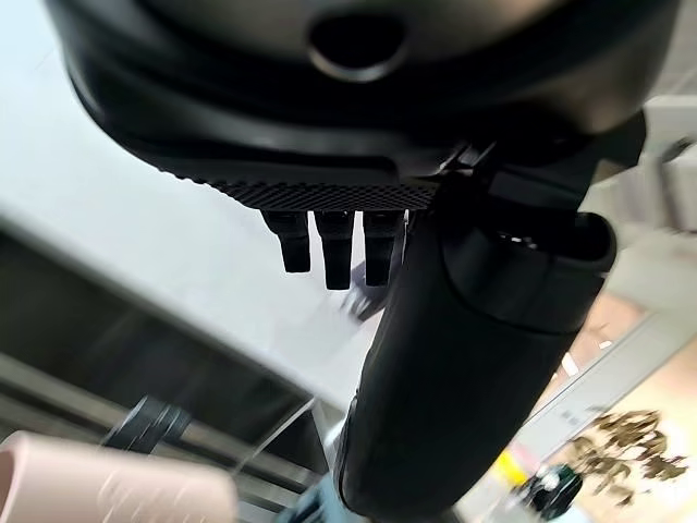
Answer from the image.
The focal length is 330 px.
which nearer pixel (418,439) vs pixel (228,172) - Pixel (228,172).
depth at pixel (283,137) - 5.4 cm.
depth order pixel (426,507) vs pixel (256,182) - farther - Pixel (426,507).
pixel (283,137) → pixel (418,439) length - 7.8 cm.
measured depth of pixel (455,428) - 8.1 cm.
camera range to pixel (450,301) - 6.7 cm.
